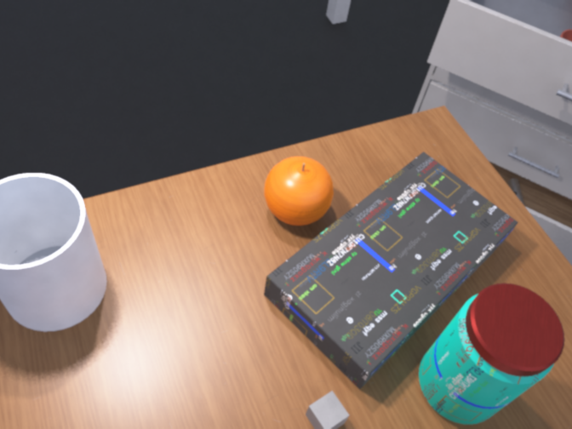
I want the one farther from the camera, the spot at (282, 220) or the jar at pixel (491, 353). The spot at (282, 220)
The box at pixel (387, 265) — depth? Approx. 21.2 in
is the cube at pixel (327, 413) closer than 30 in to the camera Yes
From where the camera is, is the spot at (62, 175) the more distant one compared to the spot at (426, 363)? Yes
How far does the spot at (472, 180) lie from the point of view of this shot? Approx. 26.1 in
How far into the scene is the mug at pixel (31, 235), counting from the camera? Approx. 20.8 in
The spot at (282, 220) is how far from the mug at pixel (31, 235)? Approx. 9.4 in
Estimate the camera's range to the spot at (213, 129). Approx. 76.2 in
